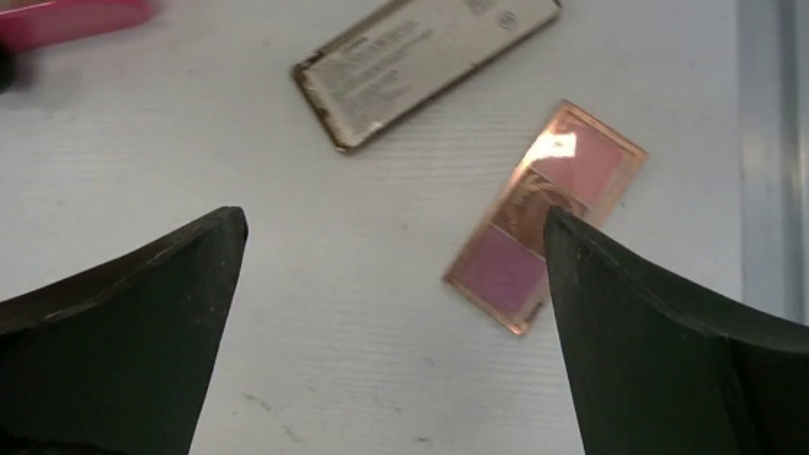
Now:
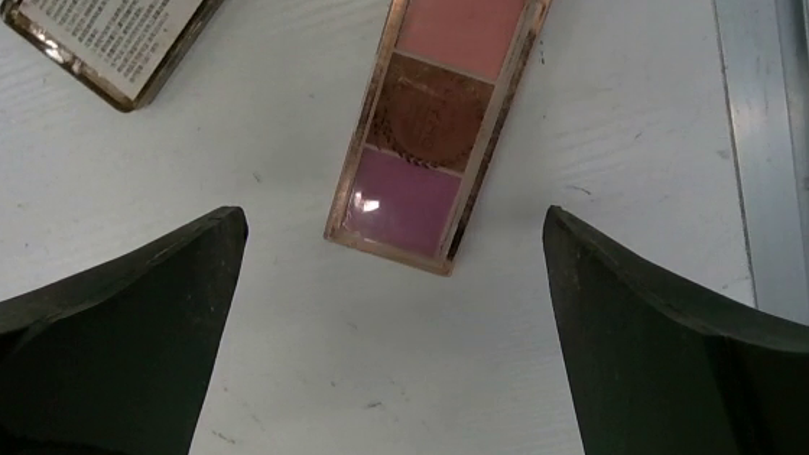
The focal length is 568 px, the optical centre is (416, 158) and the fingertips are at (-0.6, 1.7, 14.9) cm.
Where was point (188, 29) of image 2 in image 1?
[405, 114]
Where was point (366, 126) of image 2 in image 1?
[495, 209]
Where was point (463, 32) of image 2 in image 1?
[577, 168]
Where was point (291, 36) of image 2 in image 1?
[463, 140]
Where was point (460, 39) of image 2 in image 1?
[573, 172]
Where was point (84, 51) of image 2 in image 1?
[334, 107]
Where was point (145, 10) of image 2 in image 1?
[382, 95]
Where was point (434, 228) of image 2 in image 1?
[520, 297]
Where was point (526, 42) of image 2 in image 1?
[615, 189]
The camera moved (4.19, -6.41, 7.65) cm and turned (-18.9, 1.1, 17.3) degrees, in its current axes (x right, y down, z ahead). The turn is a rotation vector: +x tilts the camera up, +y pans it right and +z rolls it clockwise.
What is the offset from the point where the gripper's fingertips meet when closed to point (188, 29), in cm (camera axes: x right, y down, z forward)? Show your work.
In image 1: (405, 114)
Lens distortion: small
Corrected for the turn = (405, 114) rotated by (18.9, -1.1, -17.3) degrees = (349, -76)
Shift in x = 349 - 188 = 161 px
Pixels from centre = 349 - 416 = -67 px
Depth = (focal length * move right - pixels from centre * move ahead) / shift = (568 * 4.19 - (-67) * 7.65) / 161 = (2379.92 - (-512.55)) / 161 = 2892.47 / 161 = 18.0 cm
Right of the camera = (x - centre x) * depth / focal length = (188 - 416) * 18.0 / 568 = -7.2 cm
Down from the camera = (y - centre y) * depth / focal length = (29 - 158) * 18.0 / 568 = -4.1 cm
From the fingertips = (right, down, depth) - fingertips = (-7.2, -4.1, 18.0) - (-0.6, 1.7, 14.9) = (-6.6, -5.8, 3.1) cm
Is that point where the fingertips would close? no
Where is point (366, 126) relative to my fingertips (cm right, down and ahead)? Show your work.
In image 1: (495, 209)
Lens distortion: small
Corrected for the turn = (495, 209) rotated by (18.9, -1.1, -17.3) degrees = (469, -4)
Shift in y = -4 - 126 = -130 px
Pixels from centre = -4 - 158 = -162 px
Depth = (focal length * move down - pixels from centre * move ahead) / shift = (568 * (-6.41) - (-162) * 7.65) / (-130) = (-3640.88 - (-1239.3)) / (-130) = -2401.58 / (-130) = 18.5 cm
Right of the camera = (x - centre x) * depth / focal length = (366 - 416) * 18.5 / 568 = -1.6 cm
Down from the camera = (y - centre y) * depth / focal length = (126 - 158) * 18.5 / 568 = -1.0 cm
From the fingertips = (right, down, depth) - fingertips = (-1.6, -1.0, 18.5) - (-0.6, 1.7, 14.9) = (-1.0, -2.7, 3.6) cm
Is that point where the fingertips would close? no
